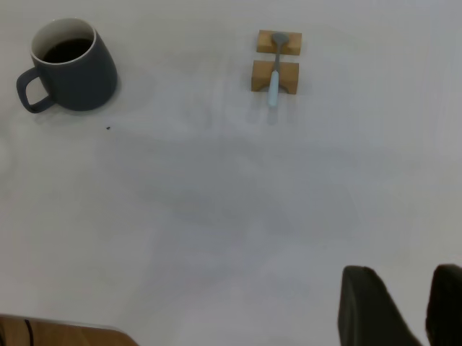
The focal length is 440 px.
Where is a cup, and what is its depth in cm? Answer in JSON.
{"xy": [69, 64], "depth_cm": 50.6}
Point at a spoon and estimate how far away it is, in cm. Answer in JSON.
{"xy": [275, 75], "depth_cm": 56.2}
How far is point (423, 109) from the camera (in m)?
0.57
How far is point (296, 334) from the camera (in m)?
0.44
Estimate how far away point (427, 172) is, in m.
0.52
